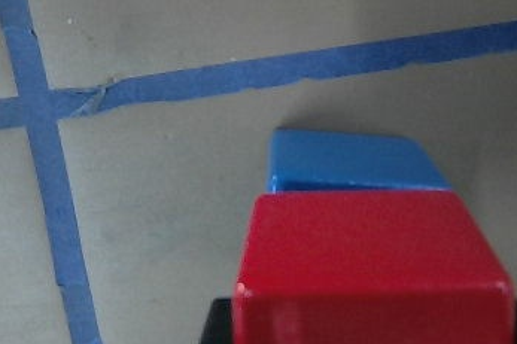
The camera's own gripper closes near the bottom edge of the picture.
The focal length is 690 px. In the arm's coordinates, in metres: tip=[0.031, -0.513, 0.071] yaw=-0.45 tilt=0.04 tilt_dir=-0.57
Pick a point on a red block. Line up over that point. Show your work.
Red block: pixel (373, 303)
Going straight down, the gripper lands at: (362, 332)
Offset right in the picture ≈ -0.001 m
Offset up in the picture ≈ 0.022 m
Picture right, in the arm's axes = (cos(yaw), sin(yaw)) = (cos(-0.45), sin(-0.45)) = (0.900, -0.435)
Picture up, in the arm's axes = (-sin(yaw), cos(yaw)) = (0.435, 0.900)
Move = offset right × picture right + offset up × picture up = -0.001 × (0.900, -0.435) + 0.022 × (0.435, 0.900) = (0.009, 0.020) m
Goal = tip + move = (0.031, -0.513) + (0.009, 0.020) = (0.040, -0.493) m
Distance to move = √(0.009² + 0.020²) = 0.022 m
Lined up to begin with (within 0.02 m)? 0.022 ≥ 0.02, so no
